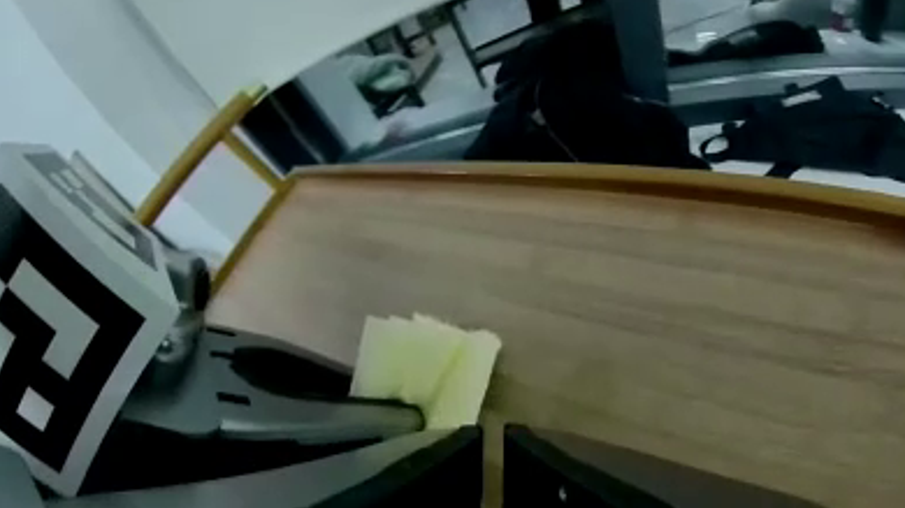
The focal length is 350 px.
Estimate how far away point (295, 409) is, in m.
0.117
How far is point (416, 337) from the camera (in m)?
0.167
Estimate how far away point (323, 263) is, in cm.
30.2
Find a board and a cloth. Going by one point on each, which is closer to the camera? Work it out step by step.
Board: at (732, 321), depth ≈ 14.0 cm
Cloth: at (425, 365), depth ≈ 16.5 cm
Depths: 14.0 < 16.5
Closer: board
